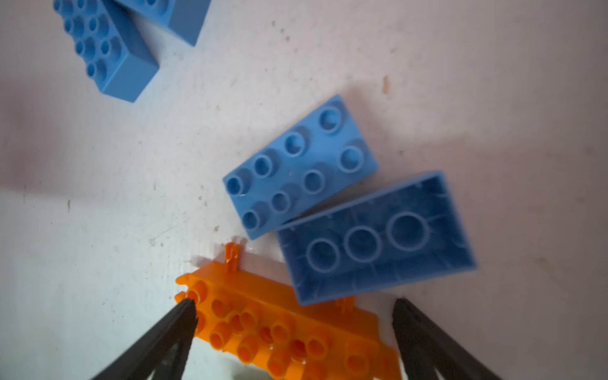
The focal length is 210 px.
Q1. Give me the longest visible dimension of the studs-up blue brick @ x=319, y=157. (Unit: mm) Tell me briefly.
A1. 64 mm or so.

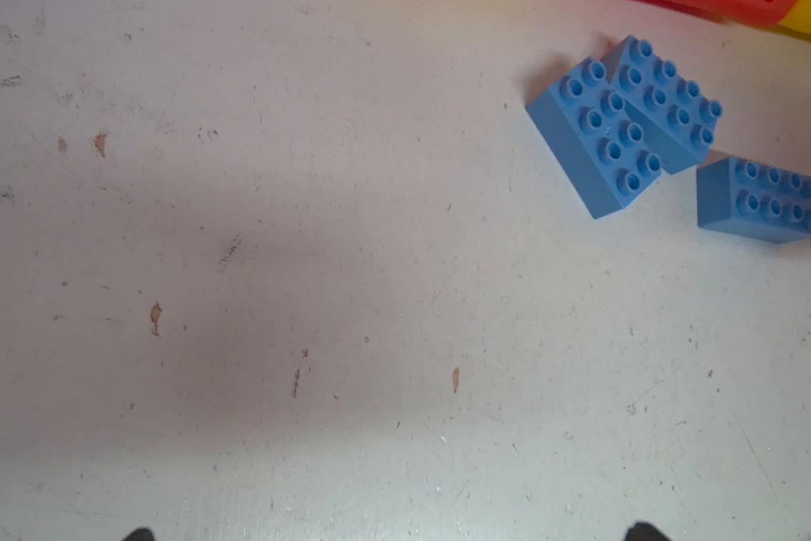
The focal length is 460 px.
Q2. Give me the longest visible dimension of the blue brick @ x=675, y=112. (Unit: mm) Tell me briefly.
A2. 68 mm or so.

